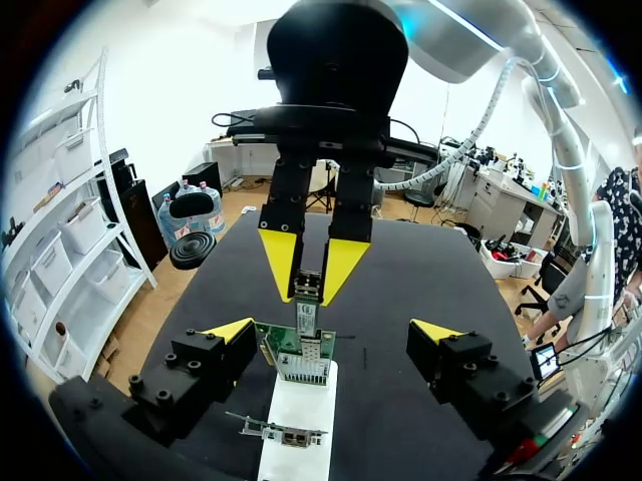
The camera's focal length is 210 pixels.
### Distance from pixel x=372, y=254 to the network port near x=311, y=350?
13.1 inches

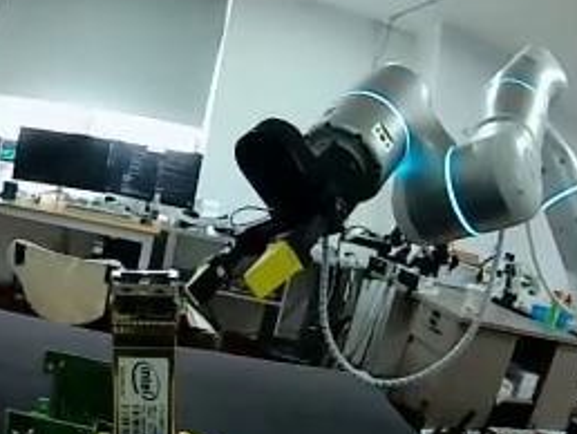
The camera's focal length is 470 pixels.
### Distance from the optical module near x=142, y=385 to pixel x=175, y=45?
126.8 inches

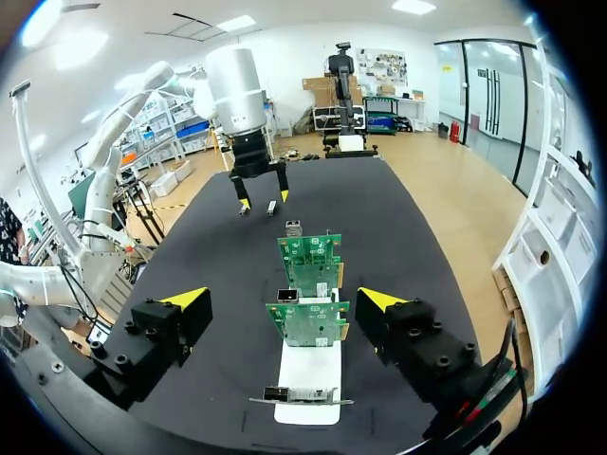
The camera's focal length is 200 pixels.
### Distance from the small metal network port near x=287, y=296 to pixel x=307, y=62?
158.6 inches

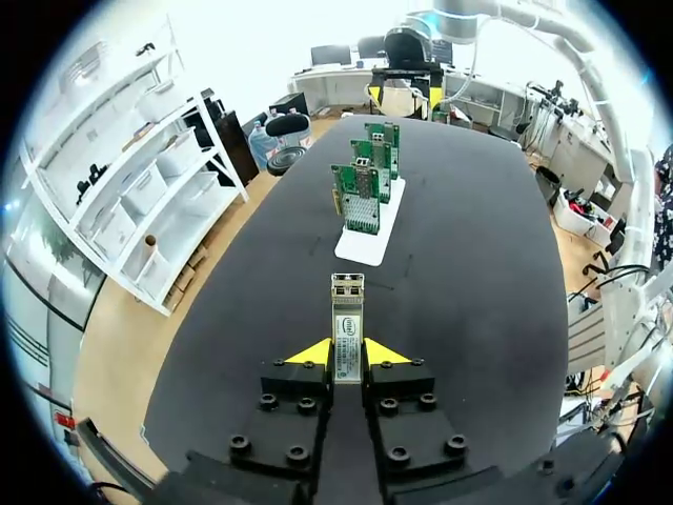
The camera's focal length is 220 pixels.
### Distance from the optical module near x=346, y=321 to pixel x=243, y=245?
14.9 inches

